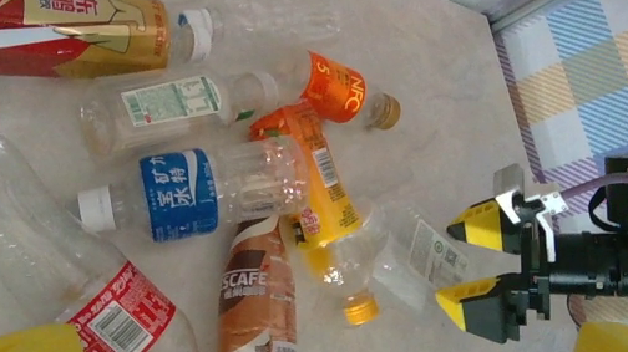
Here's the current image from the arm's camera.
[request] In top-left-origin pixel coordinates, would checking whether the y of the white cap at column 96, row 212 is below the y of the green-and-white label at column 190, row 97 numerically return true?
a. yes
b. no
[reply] b. no
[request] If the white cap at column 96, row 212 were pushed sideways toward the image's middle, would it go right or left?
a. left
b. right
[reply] b. right
